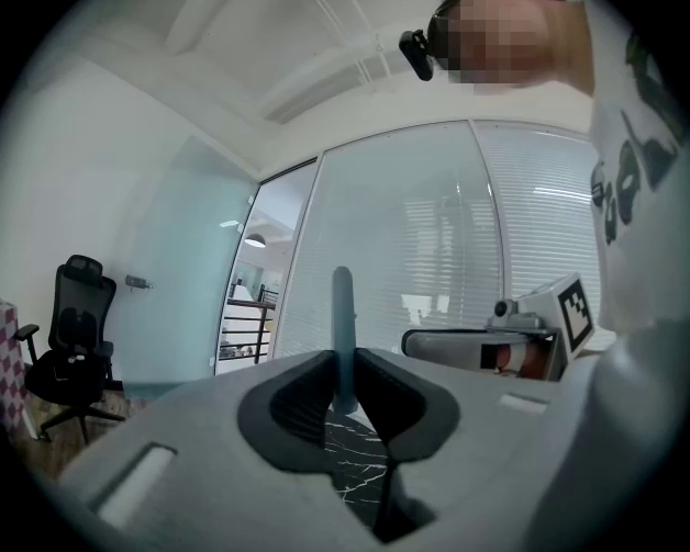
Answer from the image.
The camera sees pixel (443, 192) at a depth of 68.1 centimetres.
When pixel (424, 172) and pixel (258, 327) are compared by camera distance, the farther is pixel (258, 327).
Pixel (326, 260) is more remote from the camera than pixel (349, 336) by 79.4 centimetres.
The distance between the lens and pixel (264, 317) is 217.7 centimetres.
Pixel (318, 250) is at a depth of 95.1 centimetres.
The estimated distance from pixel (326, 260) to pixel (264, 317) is 177.6 centimetres.
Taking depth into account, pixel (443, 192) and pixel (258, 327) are 248.9 centimetres apart.
